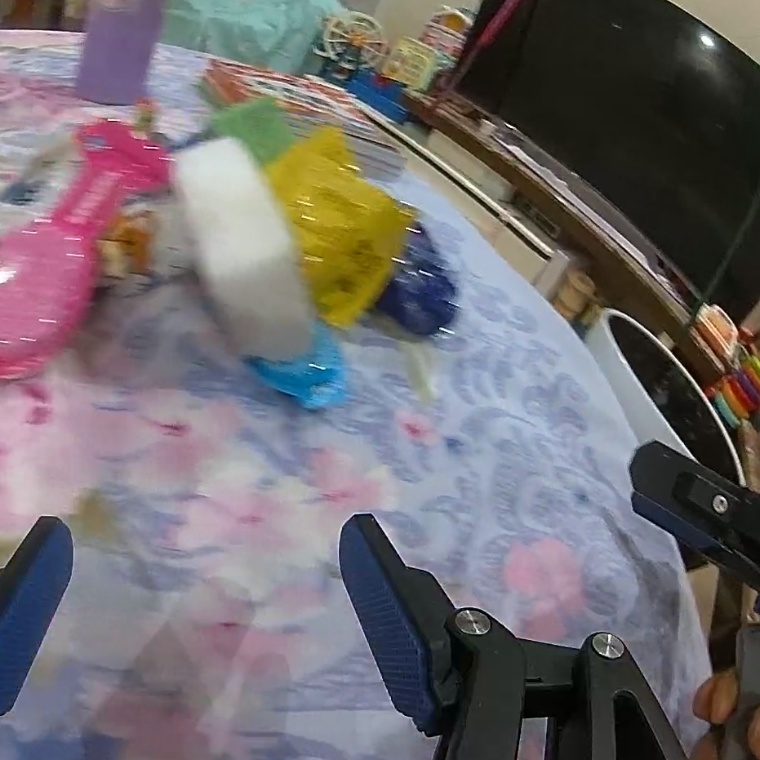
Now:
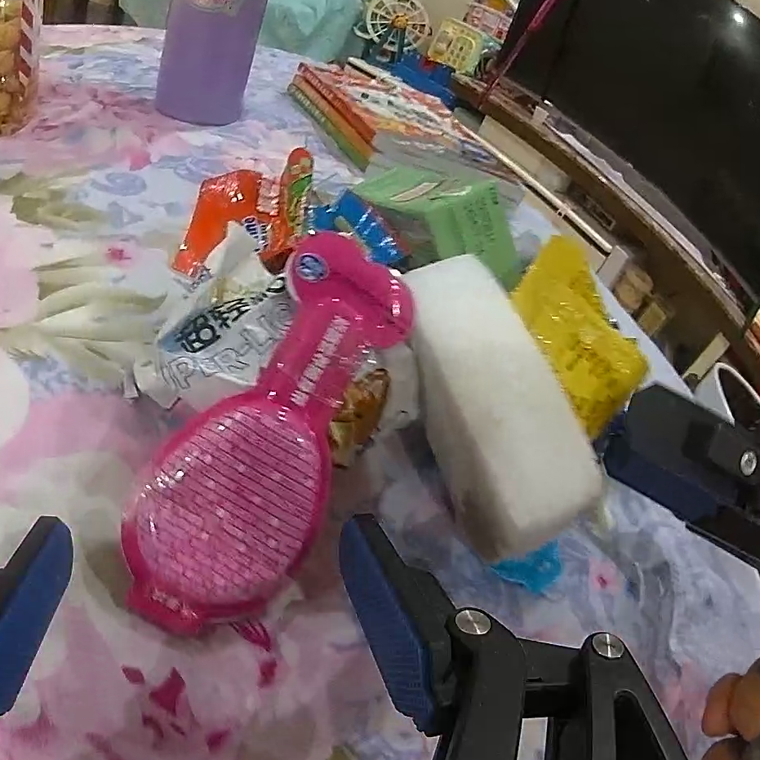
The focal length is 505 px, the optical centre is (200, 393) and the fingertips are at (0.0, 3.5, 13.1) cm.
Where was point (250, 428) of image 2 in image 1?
[37, 238]
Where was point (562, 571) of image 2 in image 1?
[355, 407]
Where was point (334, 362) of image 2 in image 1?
[106, 200]
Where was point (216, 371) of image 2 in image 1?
[28, 212]
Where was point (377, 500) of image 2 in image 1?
[158, 319]
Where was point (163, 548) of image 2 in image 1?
out of view
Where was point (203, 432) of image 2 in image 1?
[8, 246]
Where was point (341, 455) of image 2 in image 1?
[114, 270]
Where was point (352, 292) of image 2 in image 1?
[124, 158]
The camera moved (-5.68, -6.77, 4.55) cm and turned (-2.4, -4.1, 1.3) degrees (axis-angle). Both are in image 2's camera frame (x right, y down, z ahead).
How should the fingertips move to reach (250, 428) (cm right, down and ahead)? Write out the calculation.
Match in image 1: (37, 238)
Lens distortion: too large to triangulate
Estimated depth ≈ 11.5 cm
Right of the camera = (x − centre x) × depth ÷ focal length = (250 − 200) × 11.5 ÷ 505 = 1.1 cm
Down from the camera = (y − centre y) × depth ÷ focal length = (428 − 393) × 11.5 ÷ 505 = 0.8 cm
From the fingertips = (right, down, depth) − fingertips = (1.1, 0.8, 11.5) − (0.0, 3.5, 13.1) = (1.1, -2.7, -1.6) cm
Between the fingers? no
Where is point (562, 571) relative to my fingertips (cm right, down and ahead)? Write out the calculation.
Match in image 1: (355, 407)
Lens distortion: too large to triangulate
Estimated depth ≈ 14.0 cm
Right of the camera ≈ 13.2 cm
Down from the camera ≈ 6.5 cm
From the fingertips = (right, down, depth) − fingertips = (13.2, 6.5, 14.0) − (0.0, 3.5, 13.1) = (13.2, 3.0, 0.9) cm
Between the fingers? no
